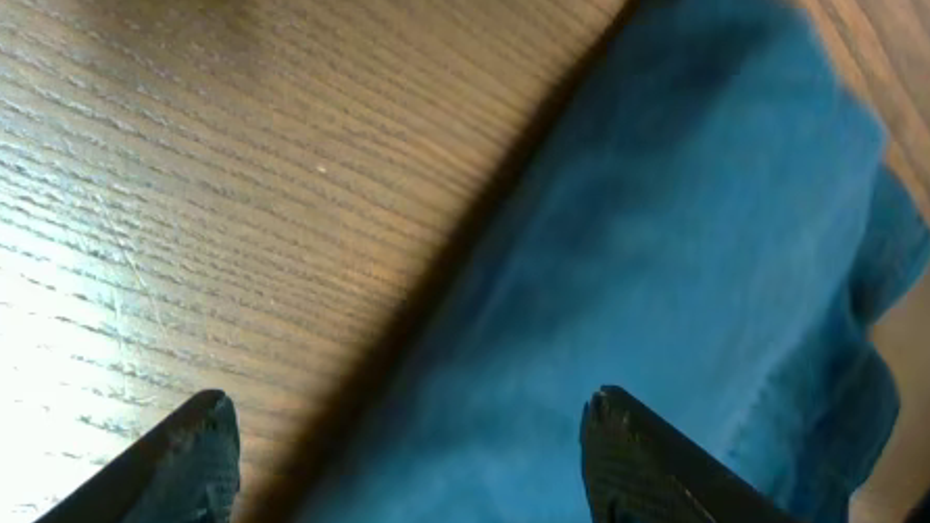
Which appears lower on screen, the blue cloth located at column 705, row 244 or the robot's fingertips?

The robot's fingertips.

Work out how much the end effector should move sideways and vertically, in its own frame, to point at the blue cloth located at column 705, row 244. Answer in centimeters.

9.0 centimetres right and 3.5 centimetres down.

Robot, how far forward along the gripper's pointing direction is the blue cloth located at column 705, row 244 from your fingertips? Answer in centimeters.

10.6 centimetres.

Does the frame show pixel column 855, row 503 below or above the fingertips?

Below.

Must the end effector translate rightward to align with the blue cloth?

Yes.

